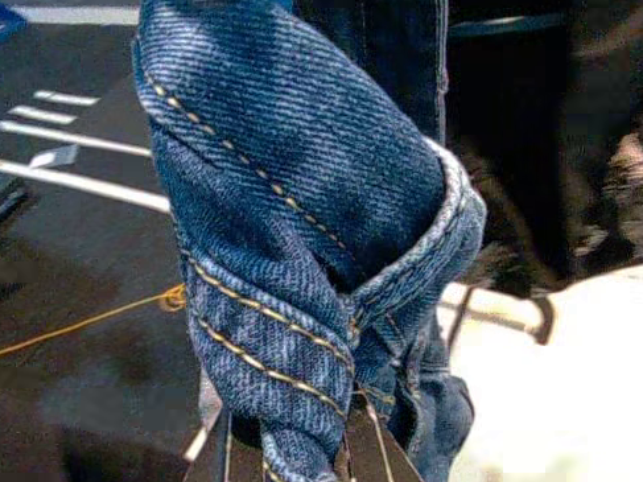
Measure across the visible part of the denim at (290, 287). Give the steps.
Physical size ≈ 4.8 cm
Endpoints: (187, 310), (478, 247)
Size in pixels = √((478 - 187)² + (310 - 247)²) = 298 px
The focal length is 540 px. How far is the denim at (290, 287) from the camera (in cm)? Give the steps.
Depth = focal length × physical size / size in pixels = 540 × 4.8 / 298 = 8.7 cm
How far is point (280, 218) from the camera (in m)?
0.08
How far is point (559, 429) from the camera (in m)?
0.91
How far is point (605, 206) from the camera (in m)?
0.41
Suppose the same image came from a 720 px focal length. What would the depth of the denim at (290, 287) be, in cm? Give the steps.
Depth = focal length × physical size / size in pixels = 720 × 4.8 / 298 = 11.6 cm
